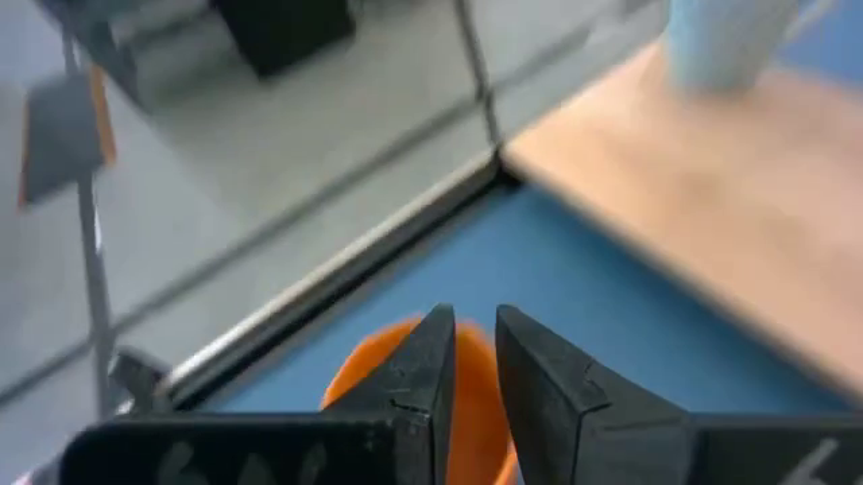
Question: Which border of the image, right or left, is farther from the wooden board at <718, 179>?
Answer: left

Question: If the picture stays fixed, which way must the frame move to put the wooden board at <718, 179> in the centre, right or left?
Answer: right

